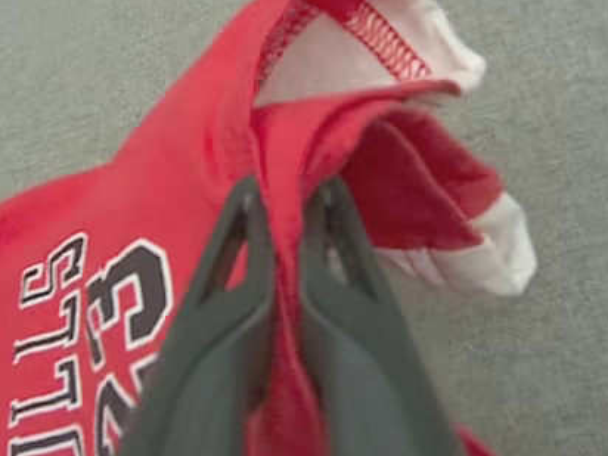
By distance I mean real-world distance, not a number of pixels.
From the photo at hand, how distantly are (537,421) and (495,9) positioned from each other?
12.6 centimetres

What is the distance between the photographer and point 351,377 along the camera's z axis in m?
0.074

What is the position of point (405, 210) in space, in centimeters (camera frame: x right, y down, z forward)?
(2.0, -0.4, 14.1)

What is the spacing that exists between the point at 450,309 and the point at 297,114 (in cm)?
10.3

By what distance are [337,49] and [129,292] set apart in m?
0.058

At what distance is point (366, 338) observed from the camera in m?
0.077

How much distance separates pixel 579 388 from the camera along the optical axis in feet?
0.574

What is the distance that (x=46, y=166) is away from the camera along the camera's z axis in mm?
275

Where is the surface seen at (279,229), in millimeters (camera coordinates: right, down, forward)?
(-3, 0, 93)

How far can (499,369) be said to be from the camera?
183 mm

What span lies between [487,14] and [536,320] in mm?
102

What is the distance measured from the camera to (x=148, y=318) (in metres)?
0.126

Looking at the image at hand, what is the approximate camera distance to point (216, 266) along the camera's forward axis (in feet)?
0.288

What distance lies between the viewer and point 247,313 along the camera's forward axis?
80 millimetres

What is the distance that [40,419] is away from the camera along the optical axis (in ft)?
0.490

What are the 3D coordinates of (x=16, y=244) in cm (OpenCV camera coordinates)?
(-7.3, 0.4, 18.4)
